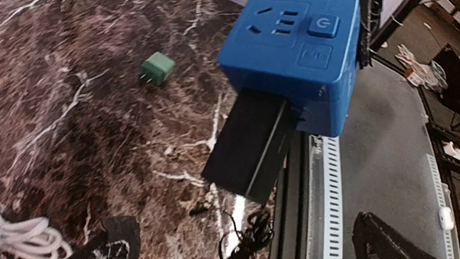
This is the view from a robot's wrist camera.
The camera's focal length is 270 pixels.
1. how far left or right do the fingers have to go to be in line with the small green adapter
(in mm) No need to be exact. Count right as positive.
-140
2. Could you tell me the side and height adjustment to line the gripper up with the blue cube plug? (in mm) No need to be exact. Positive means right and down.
(18, -59)
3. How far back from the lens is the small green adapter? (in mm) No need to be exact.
409
